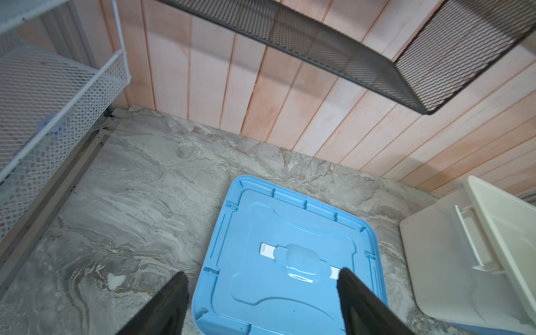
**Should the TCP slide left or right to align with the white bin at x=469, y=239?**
Confirmed: right.

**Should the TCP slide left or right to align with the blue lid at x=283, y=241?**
Confirmed: right.

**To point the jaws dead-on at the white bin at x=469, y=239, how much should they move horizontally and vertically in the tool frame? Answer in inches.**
Shift 12.8 inches to the right and 5.0 inches down.

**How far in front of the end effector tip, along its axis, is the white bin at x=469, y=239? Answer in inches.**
Roughly 5.9 inches ahead of the tips.

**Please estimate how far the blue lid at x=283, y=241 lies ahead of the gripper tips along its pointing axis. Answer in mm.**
Around 197 millimetres to go.

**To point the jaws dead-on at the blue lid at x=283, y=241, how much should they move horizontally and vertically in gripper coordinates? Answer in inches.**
To line the gripper up with the blue lid at x=283, y=241 in its own frame, it should move 1.7 inches to the right and 6.9 inches down.

